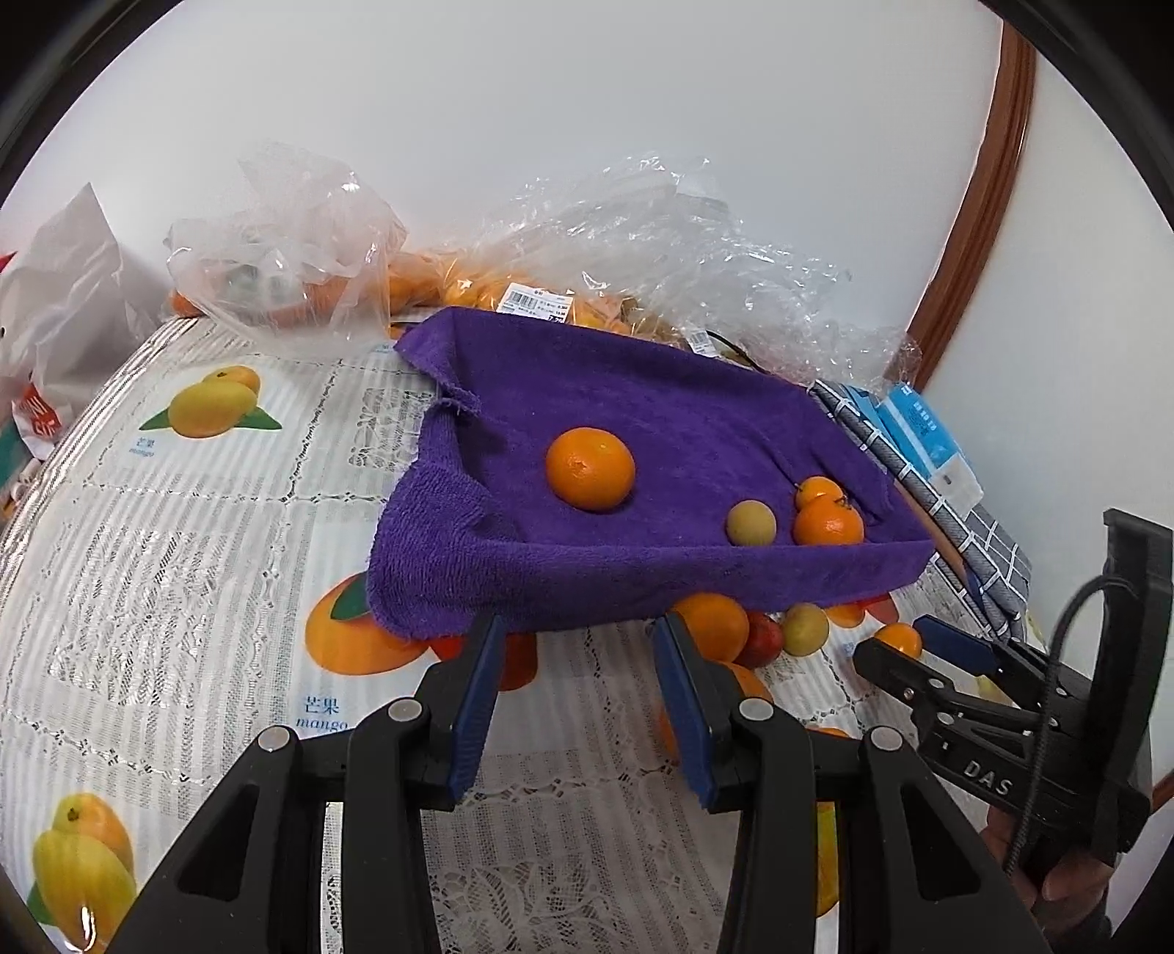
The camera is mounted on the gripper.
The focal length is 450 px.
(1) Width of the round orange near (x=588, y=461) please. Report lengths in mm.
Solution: 41 mm
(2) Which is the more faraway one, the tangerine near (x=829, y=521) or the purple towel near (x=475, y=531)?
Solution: the tangerine
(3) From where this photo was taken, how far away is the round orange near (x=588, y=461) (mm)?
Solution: 196 mm
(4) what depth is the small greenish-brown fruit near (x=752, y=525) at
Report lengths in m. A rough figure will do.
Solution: 0.22 m
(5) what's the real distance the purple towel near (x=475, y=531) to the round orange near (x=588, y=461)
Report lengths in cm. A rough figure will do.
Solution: 8 cm
